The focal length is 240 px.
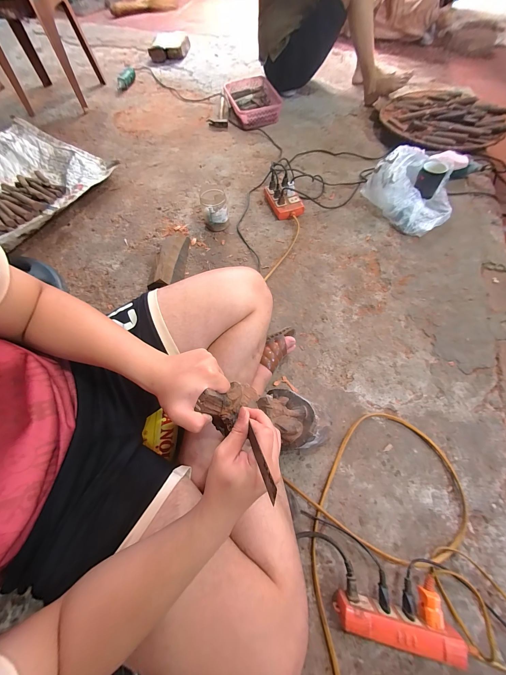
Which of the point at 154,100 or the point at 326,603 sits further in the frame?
the point at 154,100

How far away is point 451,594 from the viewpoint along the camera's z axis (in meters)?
0.430

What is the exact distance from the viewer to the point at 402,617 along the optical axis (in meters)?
0.401

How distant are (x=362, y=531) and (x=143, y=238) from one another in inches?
41.27

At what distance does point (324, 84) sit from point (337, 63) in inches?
14.05

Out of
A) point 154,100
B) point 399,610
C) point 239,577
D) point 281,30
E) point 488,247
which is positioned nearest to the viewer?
point 239,577

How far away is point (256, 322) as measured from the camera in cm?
49.4

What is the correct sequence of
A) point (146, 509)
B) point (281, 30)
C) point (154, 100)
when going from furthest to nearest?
point (154, 100) > point (281, 30) > point (146, 509)

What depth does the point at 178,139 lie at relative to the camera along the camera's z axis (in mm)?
1120

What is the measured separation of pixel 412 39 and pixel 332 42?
87.3cm

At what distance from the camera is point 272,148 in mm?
1082

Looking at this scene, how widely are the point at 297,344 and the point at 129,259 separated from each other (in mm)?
638

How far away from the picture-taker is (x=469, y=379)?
594 millimetres

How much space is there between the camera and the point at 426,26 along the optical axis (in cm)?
130.8

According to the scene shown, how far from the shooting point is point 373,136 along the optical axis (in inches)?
41.88

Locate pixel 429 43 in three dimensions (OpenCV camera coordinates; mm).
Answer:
(1021, -1705, 1374)

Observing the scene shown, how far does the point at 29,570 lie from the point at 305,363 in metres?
0.613

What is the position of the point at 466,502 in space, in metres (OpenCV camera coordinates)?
(0.446, 0.344, 0.491)

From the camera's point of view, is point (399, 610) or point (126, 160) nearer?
point (399, 610)

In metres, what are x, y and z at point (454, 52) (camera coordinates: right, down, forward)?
(1.129, -1.593, 1.324)

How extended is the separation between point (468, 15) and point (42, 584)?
9.530 feet

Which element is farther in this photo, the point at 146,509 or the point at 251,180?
the point at 251,180

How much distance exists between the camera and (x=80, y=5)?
159.3 cm
